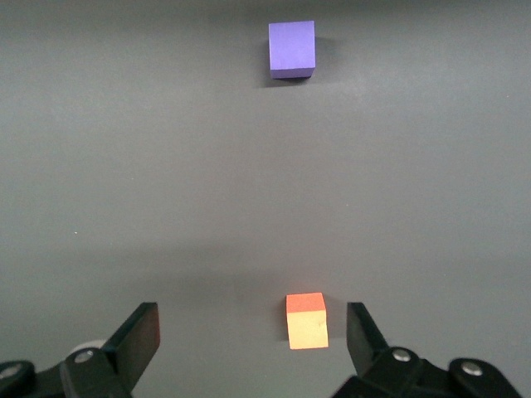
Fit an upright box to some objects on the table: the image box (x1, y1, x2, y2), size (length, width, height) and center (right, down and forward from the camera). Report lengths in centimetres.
purple cube: [269, 21, 315, 79], [6.6, 5.9, 6.0], [3.8, -20.8, 45.8] cm
orange cube: [286, 293, 329, 350], [7.3, 6.0, 5.7], [6.6, 19.4, 52.4] cm

